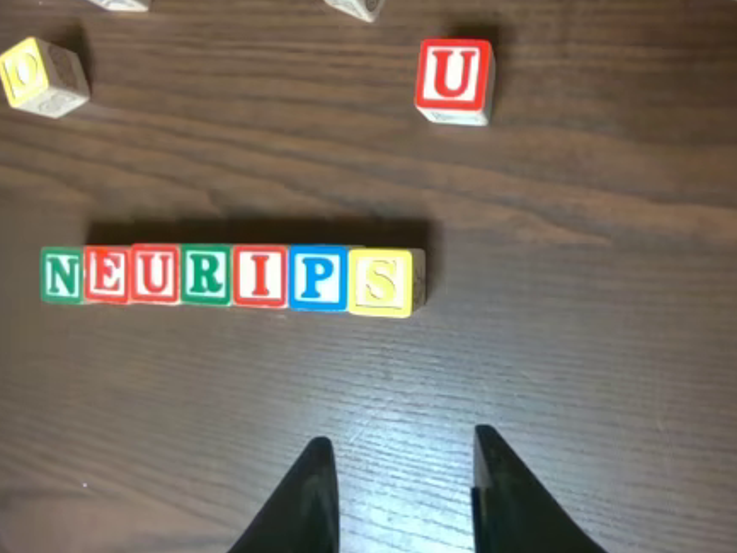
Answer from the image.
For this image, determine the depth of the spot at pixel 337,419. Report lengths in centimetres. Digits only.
29.4

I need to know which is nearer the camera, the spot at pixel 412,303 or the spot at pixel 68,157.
spot at pixel 412,303

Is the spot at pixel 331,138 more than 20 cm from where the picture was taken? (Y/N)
Y.

